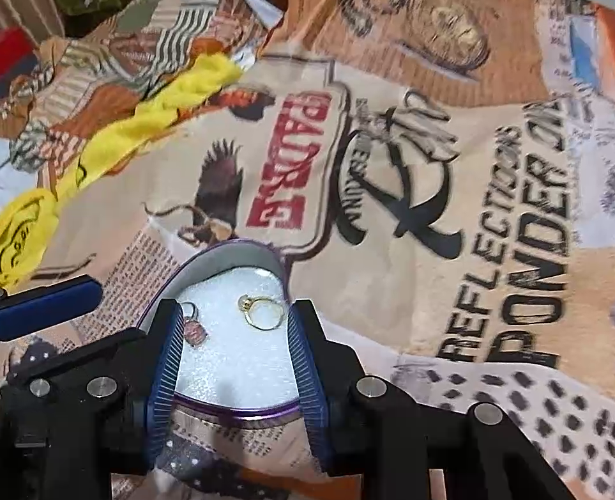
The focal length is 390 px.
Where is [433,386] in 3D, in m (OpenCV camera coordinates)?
(0.066, 0.069, 0.186)

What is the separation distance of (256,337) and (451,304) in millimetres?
117

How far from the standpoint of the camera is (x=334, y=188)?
0.270 m

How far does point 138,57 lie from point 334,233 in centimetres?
78.0

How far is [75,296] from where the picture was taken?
0.485 feet

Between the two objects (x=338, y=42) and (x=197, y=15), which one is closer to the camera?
(x=338, y=42)

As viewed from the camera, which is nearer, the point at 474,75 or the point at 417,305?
the point at 417,305

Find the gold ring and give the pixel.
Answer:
(261, 309)

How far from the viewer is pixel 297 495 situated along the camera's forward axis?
14.6 cm

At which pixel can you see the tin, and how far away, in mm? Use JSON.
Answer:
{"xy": [223, 262], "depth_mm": 224}

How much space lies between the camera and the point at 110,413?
0.066 metres

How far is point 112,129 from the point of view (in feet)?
1.297

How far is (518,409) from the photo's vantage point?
0.508 ft

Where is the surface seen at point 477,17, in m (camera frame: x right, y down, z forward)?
(0.269, -0.326, 0.470)

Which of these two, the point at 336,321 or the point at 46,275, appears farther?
the point at 46,275

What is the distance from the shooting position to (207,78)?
0.468 metres

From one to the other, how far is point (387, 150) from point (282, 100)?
0.099 m

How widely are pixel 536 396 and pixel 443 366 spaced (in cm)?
5.6

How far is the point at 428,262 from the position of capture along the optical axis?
23.8cm
